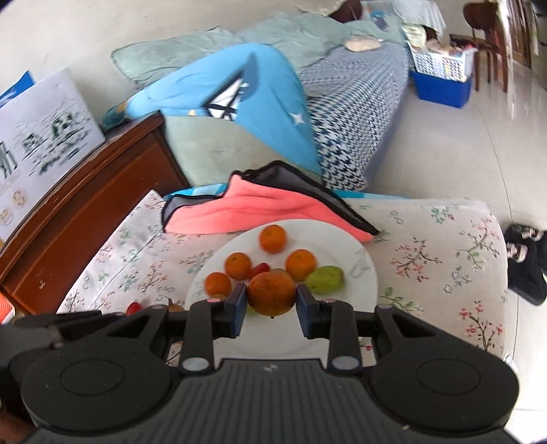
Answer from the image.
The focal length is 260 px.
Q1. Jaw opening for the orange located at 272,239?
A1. A grasp on the orange located at 272,239 requires a jaw opening of about 3.3 cm.

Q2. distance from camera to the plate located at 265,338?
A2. The plate located at 265,338 appears at a camera distance of 22.9 cm.

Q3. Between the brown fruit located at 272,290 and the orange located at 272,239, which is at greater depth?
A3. Seen from the camera, of the brown fruit located at 272,290 and the orange located at 272,239 the further one is the orange.

